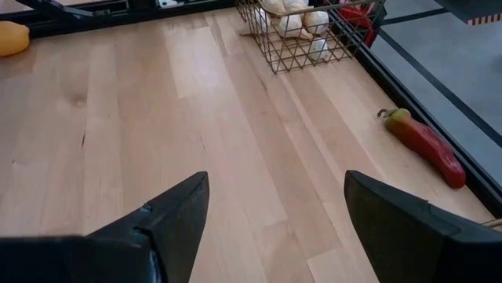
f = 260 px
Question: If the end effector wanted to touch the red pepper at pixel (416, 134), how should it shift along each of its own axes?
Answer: 215mm to the right; 58mm down; 233mm forward

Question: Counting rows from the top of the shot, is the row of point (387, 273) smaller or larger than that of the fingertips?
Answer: larger

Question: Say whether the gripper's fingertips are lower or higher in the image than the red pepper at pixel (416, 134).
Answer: lower

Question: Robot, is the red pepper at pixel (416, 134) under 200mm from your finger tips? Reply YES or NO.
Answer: NO

